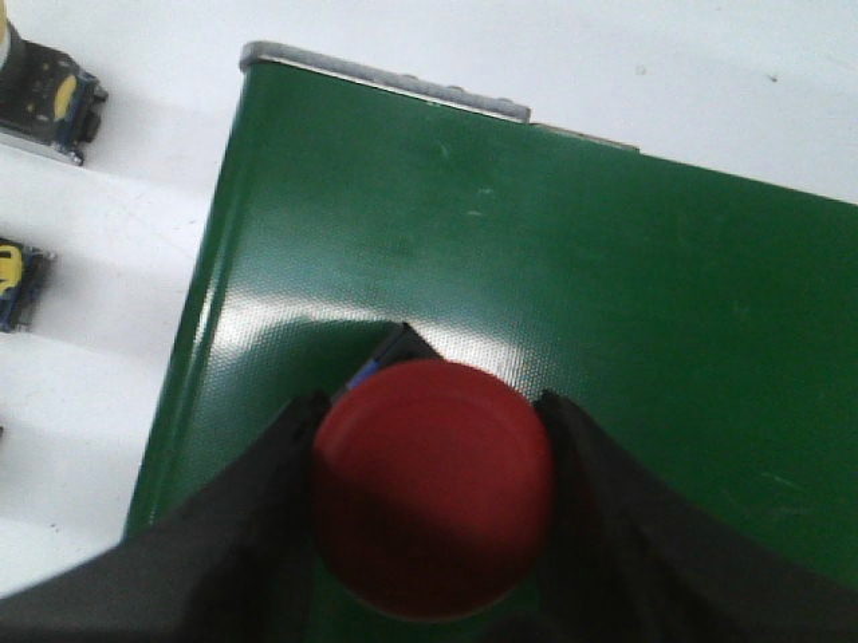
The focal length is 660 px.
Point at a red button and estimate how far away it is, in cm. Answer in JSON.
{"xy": [432, 504], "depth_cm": 9.7}
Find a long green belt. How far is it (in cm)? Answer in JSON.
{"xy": [563, 310], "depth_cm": 18.0}
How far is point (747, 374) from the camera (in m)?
0.183
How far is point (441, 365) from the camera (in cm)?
10.4
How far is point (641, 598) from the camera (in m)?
0.064
